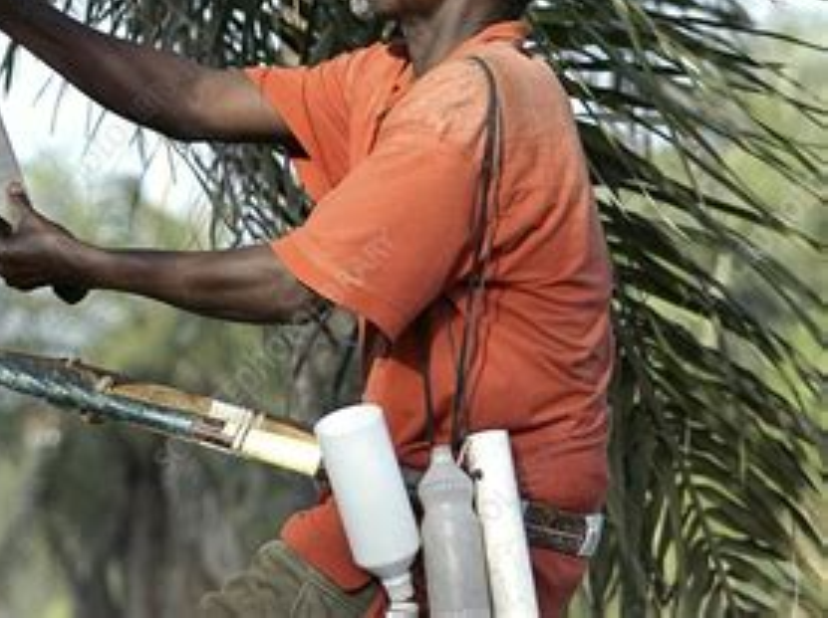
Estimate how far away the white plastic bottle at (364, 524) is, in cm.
648.4
